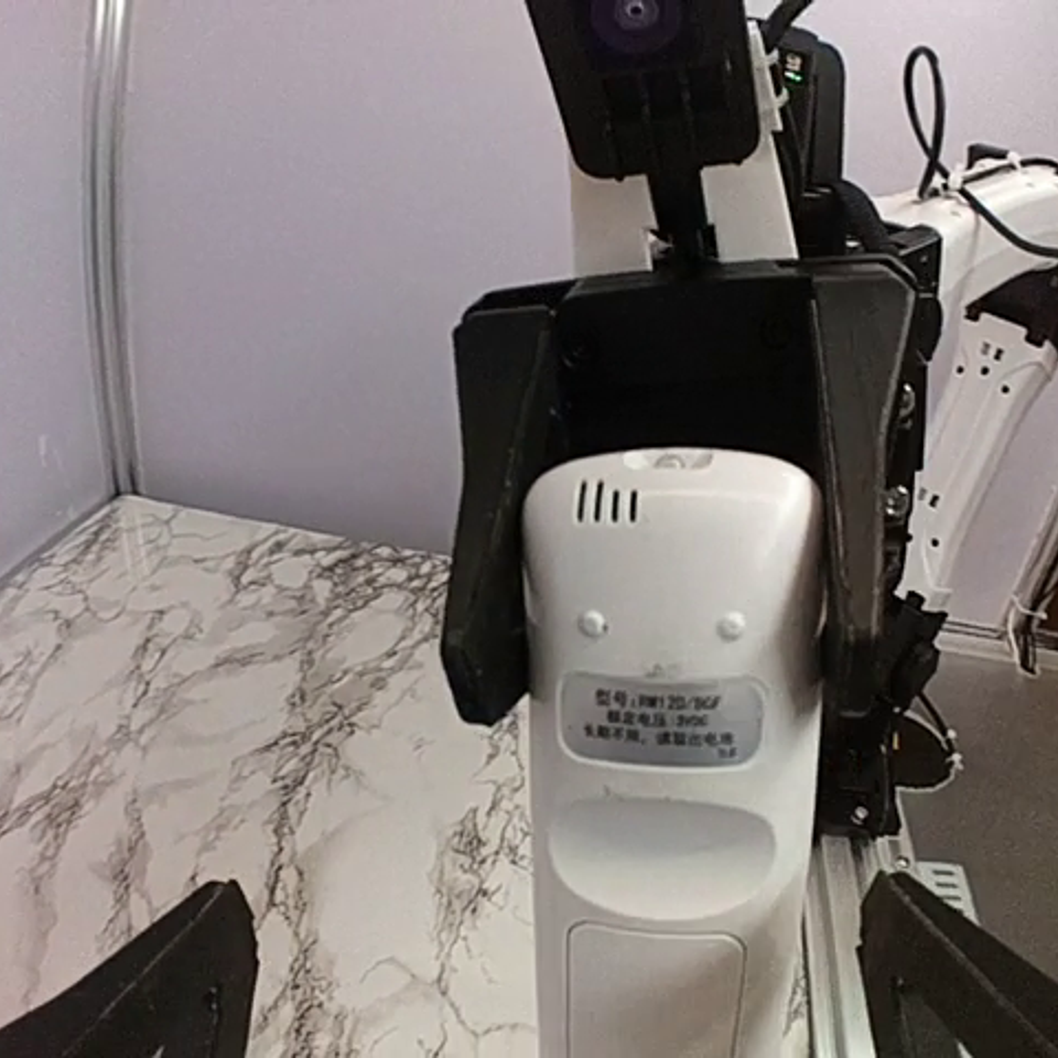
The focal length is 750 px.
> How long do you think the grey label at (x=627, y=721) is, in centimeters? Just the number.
3
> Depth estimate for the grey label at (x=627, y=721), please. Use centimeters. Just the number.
10
